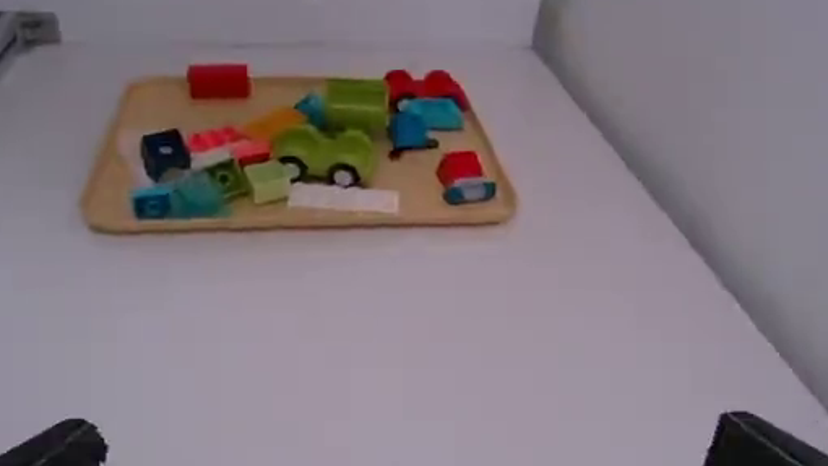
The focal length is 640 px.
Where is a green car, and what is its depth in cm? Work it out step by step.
Position in the image: (343, 159)
Edge pixels: (272, 152), (376, 160)
Size in pixels = sqrt((376 - 272)^2 + (160 - 152)^2) = 104 px
Physical size: about 9.5 cm
Depth = focal length * physical size / size in pixels = 640 * 9.5 / 104 = 58.5 cm
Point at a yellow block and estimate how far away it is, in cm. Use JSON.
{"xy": [281, 119], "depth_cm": 63.5}
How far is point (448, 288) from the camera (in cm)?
49.9
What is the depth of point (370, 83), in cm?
66.2
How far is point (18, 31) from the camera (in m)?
0.75
